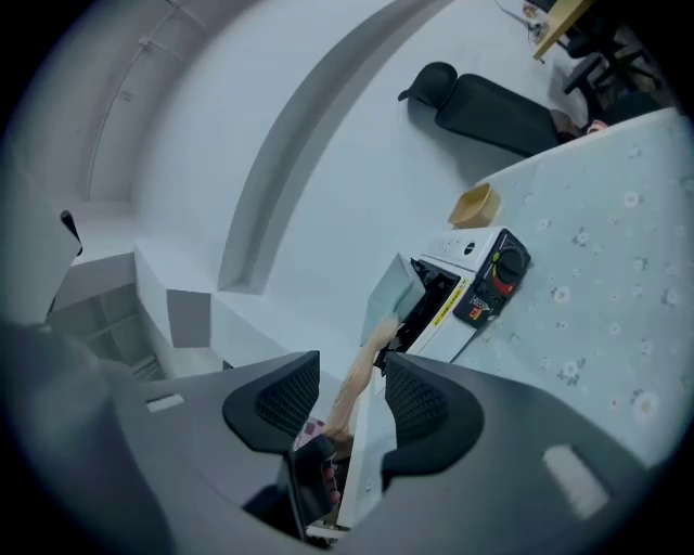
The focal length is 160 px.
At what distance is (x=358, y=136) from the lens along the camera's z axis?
1.737 feet

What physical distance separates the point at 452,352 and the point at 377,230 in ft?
1.60

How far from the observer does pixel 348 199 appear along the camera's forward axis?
0.60 meters

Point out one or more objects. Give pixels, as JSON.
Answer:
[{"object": "handle", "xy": [363, 373]}]

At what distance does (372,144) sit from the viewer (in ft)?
1.72

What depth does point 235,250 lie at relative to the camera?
614 millimetres

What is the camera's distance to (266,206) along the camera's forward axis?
1.931ft

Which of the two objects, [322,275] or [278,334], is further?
[322,275]

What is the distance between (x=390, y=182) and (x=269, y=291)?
74.7 centimetres

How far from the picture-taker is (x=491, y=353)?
0.584 ft

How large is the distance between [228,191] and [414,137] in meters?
0.78

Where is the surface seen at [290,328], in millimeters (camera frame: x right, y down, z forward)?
(-241, 225, 635)

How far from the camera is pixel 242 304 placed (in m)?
0.63

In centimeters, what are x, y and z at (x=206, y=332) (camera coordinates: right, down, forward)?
(-75.5, 30.7, 68.1)

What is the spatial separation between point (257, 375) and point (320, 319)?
0.74 meters

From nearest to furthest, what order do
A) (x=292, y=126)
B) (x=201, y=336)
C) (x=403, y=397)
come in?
(x=403, y=397), (x=292, y=126), (x=201, y=336)

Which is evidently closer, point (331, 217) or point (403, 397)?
point (403, 397)

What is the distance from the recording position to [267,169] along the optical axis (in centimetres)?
50.6
